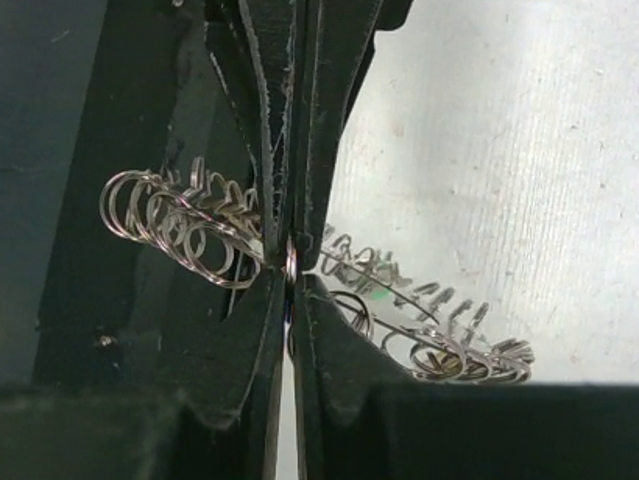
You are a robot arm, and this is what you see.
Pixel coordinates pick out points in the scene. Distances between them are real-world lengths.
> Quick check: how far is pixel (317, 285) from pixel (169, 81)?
approx. 0.332m
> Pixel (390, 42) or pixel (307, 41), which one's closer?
pixel (307, 41)
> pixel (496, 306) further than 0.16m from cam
yes
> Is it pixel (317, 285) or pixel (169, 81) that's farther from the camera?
pixel (169, 81)
